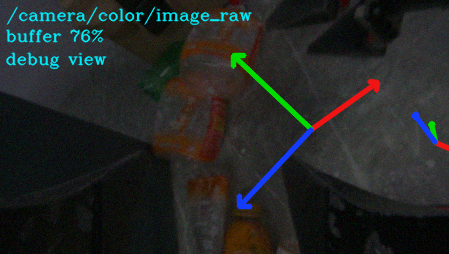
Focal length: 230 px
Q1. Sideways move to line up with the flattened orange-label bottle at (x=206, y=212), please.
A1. 0.018 m to the left

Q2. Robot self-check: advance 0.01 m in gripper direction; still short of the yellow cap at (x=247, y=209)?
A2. yes

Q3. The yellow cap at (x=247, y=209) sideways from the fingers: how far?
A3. 0.038 m to the right

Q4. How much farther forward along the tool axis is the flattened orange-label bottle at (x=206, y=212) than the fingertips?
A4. 0.030 m

